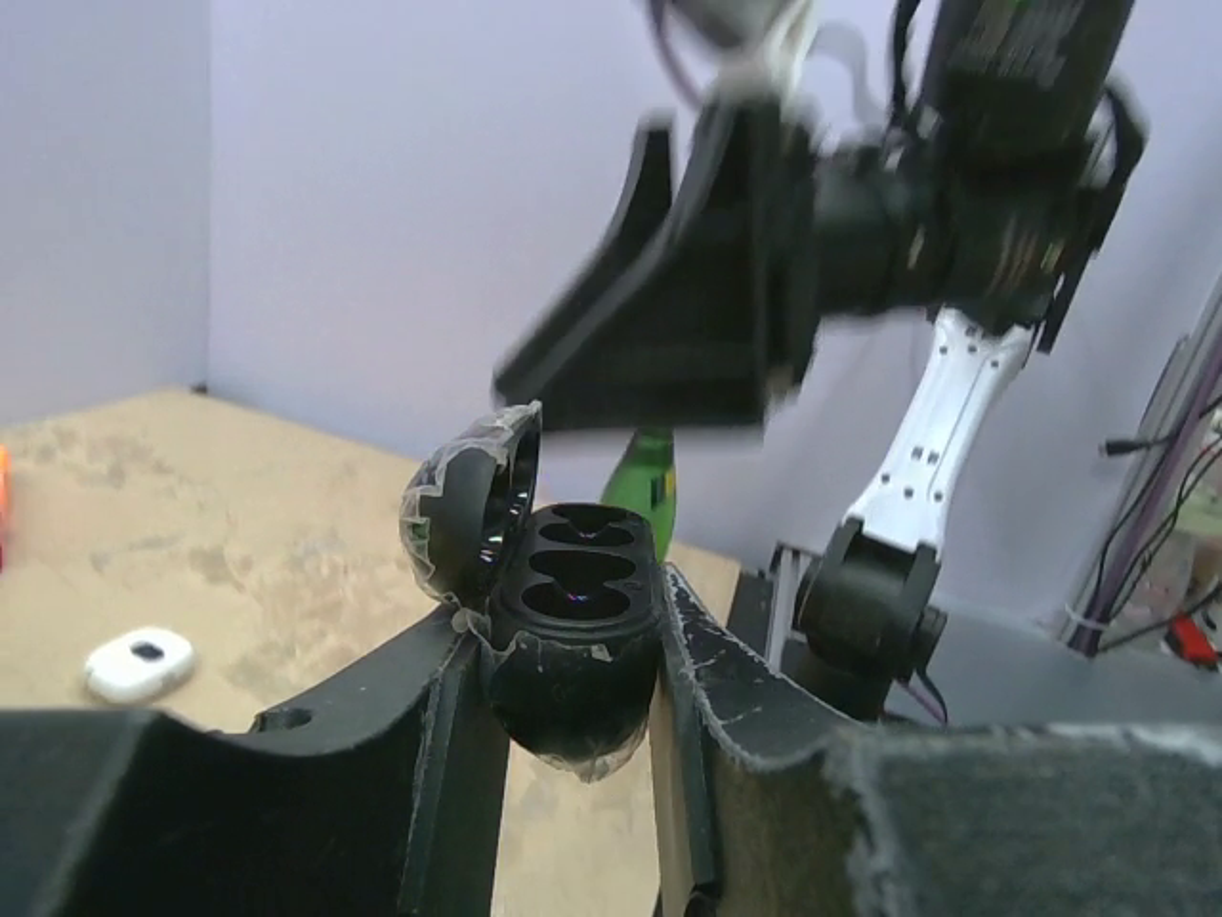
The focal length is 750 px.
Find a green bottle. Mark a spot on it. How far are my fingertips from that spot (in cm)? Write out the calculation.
Where the fingertips would meet: at (581, 587), depth ≈ 14.8 cm
Green bottle: at (642, 478), depth ≈ 61.2 cm
Forward = object depth - fingertip depth = 61.2 - 14.8 = 46.4 cm
Right of the fingertips ≈ 2.4 cm
Down from the fingertips ≈ -1.3 cm
Distance = sqrt(forward^2 + right^2 + down^2) = sqrt(46.4^2 + 2.4^2 + (-1.3)^2) = 46.5 cm
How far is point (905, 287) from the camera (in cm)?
25.4
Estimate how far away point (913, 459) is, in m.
0.489
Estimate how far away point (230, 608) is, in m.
0.523
